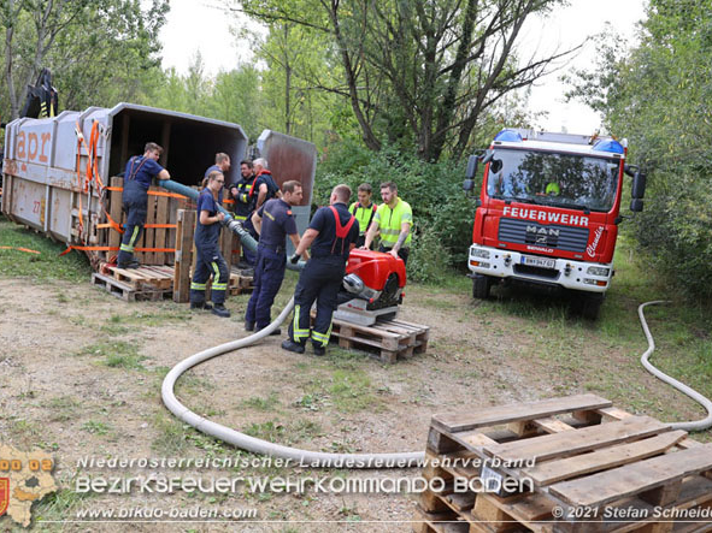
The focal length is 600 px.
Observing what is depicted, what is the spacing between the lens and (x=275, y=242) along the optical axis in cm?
657

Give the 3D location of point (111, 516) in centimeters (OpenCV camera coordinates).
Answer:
(-125, 128, 302)

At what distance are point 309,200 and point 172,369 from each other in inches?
250

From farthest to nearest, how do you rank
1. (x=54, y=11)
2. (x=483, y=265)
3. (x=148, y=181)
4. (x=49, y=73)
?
(x=54, y=11) → (x=49, y=73) → (x=483, y=265) → (x=148, y=181)

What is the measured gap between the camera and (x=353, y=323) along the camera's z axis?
21.4ft

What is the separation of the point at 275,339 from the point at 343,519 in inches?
142

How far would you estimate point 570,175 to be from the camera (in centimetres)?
923

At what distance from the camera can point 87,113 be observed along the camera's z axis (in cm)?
862

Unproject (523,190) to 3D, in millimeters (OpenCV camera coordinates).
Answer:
(2616, -1187, 9370)

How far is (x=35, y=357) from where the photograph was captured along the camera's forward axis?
5.15 m

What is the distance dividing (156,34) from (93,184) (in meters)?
15.6

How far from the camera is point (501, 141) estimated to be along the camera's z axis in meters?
9.70

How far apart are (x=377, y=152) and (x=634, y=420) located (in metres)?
12.3

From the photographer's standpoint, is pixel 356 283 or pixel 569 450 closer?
pixel 569 450

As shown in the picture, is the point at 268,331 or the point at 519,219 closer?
the point at 268,331

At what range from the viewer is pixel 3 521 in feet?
9.46

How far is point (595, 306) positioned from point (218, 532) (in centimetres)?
792

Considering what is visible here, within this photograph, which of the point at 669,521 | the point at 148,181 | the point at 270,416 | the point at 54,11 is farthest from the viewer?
the point at 54,11

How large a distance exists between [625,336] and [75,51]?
21830 mm

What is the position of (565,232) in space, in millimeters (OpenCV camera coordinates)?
(3141, -506, 8996)

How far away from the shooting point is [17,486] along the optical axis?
122 inches

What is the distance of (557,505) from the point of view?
2.48 metres

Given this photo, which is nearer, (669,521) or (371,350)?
(669,521)
